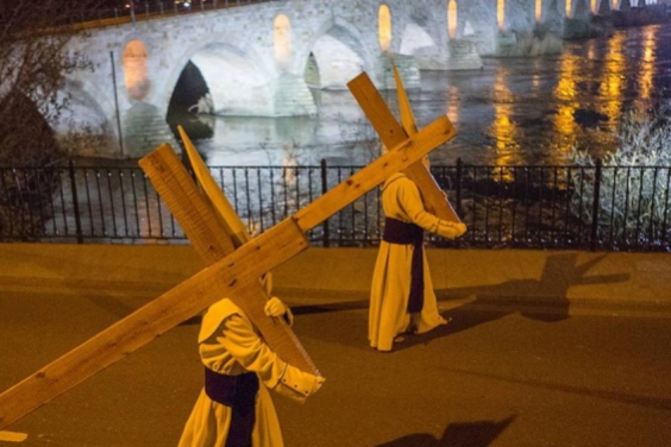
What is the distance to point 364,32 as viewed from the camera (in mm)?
51198

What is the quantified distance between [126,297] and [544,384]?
4288 mm

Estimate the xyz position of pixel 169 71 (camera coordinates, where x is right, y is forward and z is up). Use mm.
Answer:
(-7699, 34954, 7034)

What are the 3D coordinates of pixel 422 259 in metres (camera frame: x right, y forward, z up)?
(0.70, 6.10, -0.29)

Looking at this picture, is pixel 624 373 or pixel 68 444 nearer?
pixel 68 444

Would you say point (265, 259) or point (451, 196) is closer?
point (265, 259)

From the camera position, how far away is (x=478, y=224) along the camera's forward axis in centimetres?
1689

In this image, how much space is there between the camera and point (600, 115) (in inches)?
1418

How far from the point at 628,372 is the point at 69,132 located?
22387 millimetres

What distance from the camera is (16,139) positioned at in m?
16.2

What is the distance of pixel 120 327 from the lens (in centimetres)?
342

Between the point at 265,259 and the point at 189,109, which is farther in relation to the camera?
the point at 189,109

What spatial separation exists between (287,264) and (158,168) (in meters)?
5.28

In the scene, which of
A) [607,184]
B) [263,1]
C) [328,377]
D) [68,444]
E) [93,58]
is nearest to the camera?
[68,444]

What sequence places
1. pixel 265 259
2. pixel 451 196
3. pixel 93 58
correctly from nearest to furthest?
pixel 265 259
pixel 451 196
pixel 93 58

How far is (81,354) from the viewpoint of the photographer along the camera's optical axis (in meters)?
3.48

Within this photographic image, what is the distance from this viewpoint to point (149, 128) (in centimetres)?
3433

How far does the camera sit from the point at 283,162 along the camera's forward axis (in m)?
32.9

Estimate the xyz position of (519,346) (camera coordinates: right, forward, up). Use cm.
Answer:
(153, 630, -102)

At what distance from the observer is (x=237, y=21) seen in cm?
3981

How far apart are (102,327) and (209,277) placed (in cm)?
399

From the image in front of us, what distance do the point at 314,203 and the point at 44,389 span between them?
1.62m

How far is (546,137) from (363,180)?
99.0ft
